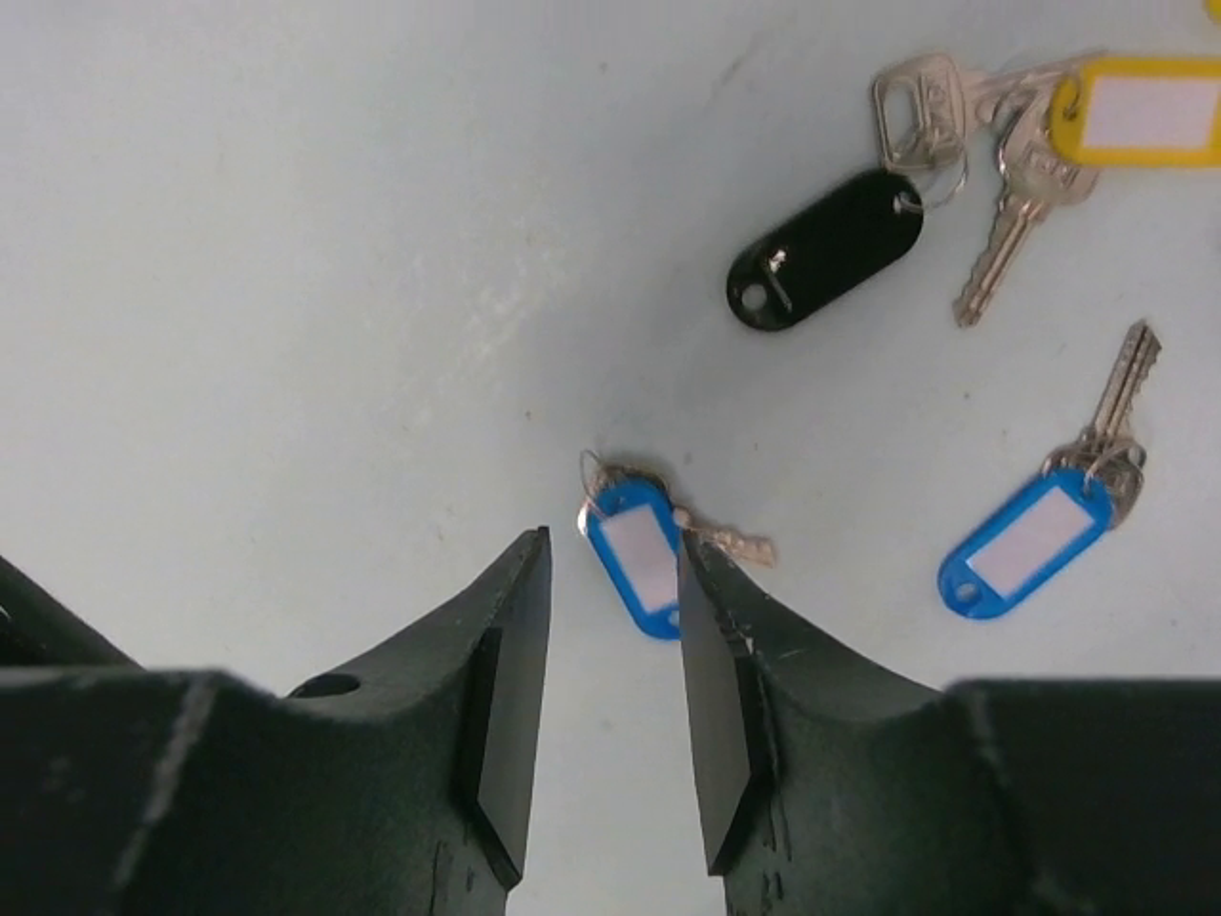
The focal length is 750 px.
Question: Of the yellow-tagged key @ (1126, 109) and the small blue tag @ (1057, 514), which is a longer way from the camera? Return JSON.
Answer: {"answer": "small blue tag"}

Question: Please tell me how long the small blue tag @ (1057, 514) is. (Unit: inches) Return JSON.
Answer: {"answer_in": 1.9}

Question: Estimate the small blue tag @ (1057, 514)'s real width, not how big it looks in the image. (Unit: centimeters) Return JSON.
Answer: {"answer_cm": 2.3}

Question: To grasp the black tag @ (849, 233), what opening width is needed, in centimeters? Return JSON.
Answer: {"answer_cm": 2.1}

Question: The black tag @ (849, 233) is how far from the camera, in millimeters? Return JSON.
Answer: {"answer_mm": 171}

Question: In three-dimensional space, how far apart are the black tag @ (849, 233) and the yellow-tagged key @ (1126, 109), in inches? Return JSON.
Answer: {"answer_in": 2.5}

